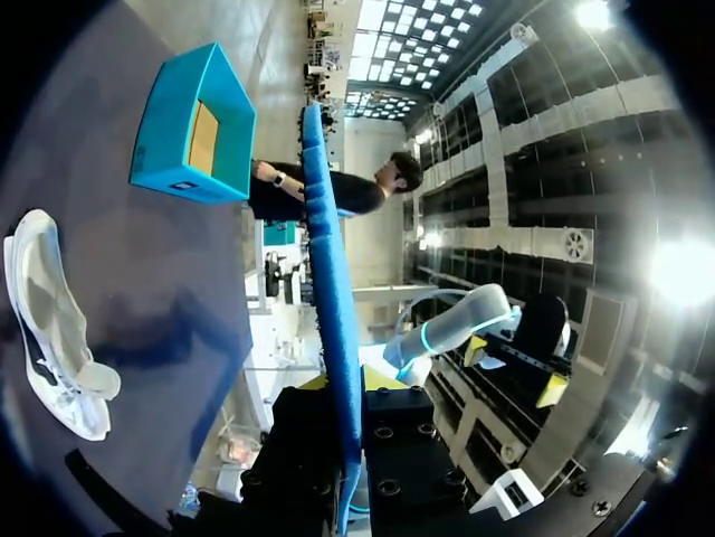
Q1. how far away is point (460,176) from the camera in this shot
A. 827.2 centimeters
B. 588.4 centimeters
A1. B

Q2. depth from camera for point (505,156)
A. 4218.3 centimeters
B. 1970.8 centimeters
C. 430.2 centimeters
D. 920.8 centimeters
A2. C

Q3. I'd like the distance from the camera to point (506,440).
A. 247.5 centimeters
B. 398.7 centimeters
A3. B

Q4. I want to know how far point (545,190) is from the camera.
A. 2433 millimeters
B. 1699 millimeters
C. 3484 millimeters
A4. C

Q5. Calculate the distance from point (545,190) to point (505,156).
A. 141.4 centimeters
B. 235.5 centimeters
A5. A

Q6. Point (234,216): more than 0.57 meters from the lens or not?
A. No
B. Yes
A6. B

